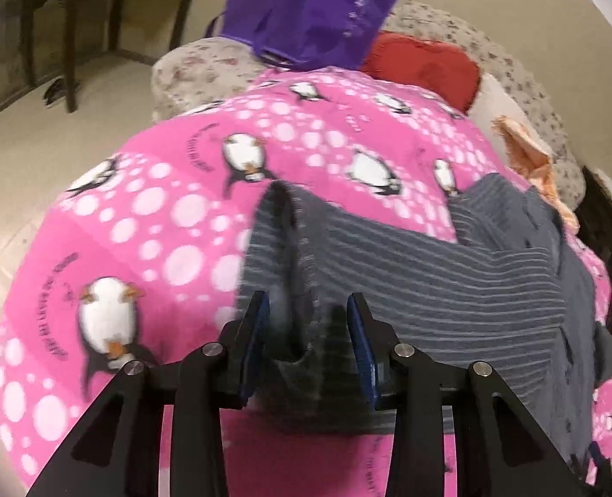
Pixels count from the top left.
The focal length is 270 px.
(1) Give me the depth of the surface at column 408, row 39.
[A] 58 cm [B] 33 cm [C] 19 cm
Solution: [A]
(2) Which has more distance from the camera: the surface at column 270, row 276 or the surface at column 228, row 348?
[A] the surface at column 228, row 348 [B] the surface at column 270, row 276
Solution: [B]
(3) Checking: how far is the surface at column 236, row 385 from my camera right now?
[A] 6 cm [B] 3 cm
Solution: [A]
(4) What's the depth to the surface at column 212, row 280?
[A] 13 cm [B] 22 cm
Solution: [A]
